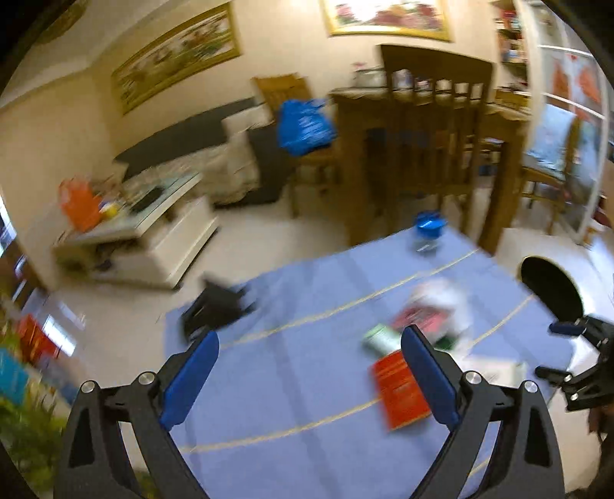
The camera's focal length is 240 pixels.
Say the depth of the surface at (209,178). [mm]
About 1542 millimeters.
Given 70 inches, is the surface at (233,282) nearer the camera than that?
Yes
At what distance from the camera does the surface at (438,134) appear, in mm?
Depth: 653 millimeters.
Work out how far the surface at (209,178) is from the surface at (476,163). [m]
I'd say 1.644 meters.
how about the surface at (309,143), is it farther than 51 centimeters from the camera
Yes
